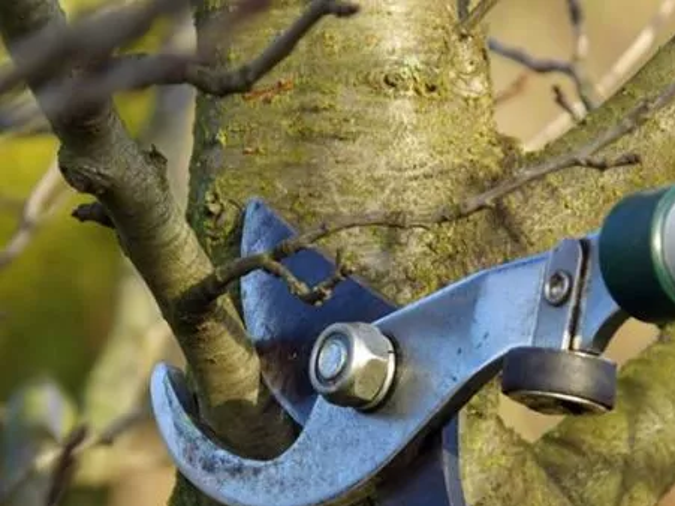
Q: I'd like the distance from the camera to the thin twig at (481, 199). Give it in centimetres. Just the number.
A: 58.7
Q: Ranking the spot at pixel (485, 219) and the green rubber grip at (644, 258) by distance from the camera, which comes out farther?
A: spot at pixel (485, 219)
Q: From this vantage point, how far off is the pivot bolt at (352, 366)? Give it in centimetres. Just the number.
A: 59.6
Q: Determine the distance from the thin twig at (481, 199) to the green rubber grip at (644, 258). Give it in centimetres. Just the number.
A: 7.0
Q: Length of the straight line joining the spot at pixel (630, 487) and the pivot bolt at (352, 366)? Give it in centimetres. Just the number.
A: 13.2
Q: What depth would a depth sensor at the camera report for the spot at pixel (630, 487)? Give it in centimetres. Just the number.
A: 69.8
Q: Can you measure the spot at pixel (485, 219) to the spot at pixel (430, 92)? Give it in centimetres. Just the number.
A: 3.8
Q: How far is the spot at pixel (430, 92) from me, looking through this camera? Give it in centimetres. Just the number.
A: 67.0
